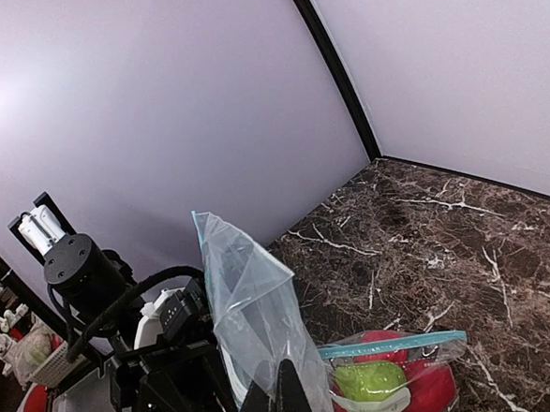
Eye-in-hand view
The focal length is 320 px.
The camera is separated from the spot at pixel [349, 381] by 0.309m.
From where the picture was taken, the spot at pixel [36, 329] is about 0.733m away.
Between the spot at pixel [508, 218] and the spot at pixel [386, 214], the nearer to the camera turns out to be the spot at pixel [508, 218].
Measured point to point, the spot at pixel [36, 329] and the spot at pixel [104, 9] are 0.895m apart.
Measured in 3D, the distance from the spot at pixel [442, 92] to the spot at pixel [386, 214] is 0.302m.
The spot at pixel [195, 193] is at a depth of 0.761m.
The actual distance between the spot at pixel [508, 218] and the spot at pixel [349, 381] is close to 0.431m.
